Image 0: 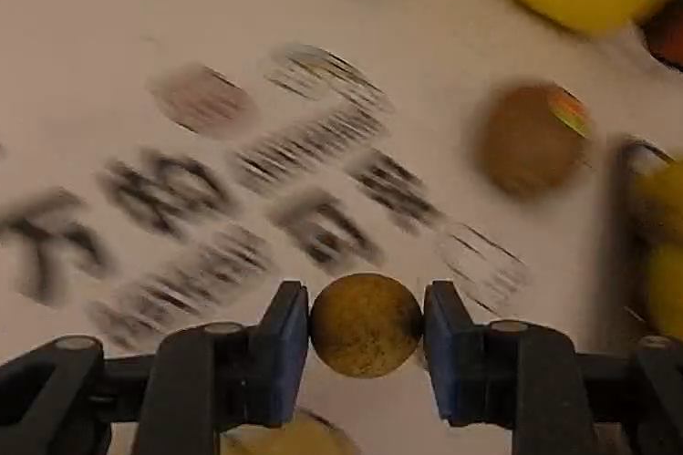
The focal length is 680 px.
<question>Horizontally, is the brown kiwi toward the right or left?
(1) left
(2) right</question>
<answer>2</answer>
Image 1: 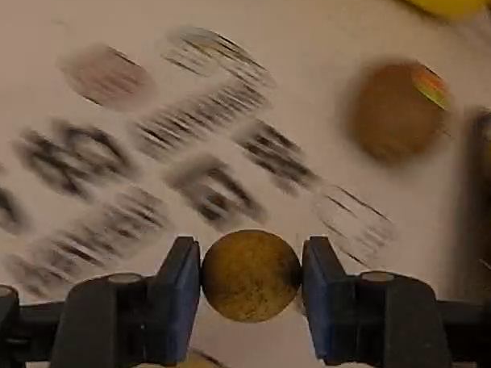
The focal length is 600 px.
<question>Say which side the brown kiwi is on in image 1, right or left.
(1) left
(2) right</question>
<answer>2</answer>
